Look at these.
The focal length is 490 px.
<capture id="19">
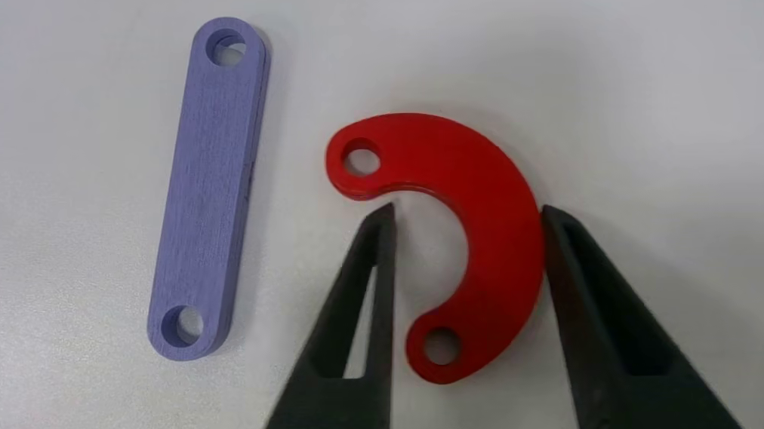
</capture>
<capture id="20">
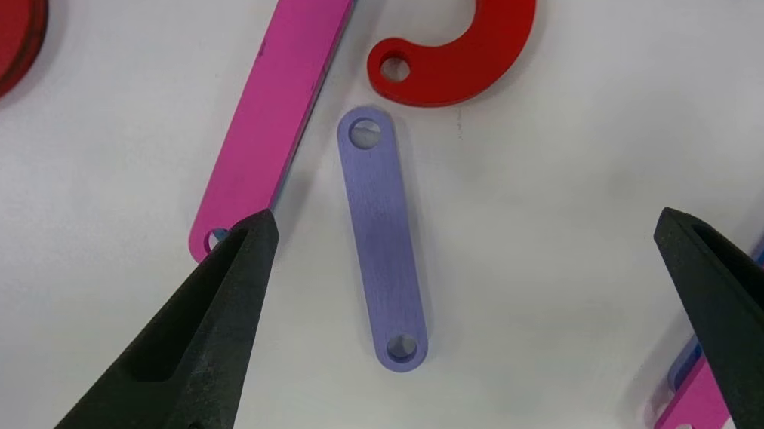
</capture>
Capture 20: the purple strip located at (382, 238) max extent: 8.8 cm
